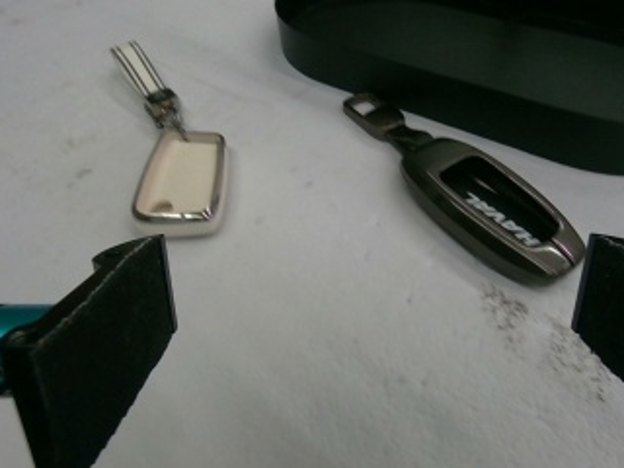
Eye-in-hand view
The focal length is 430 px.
(1) Camera distance of the dark key fob at (492, 205)? Tell me briefly.
Solution: Somewhere near 18.3cm.
(2) Between the cream key fob at (180, 178) and the dark key fob at (492, 205), how far is it? Tell me briefly.
Solution: Looks like 14.9cm.
(3) Give the depth of the cream key fob at (180, 178) relative to the camera. Tell me briefly.
Solution: The depth is 21.4cm.
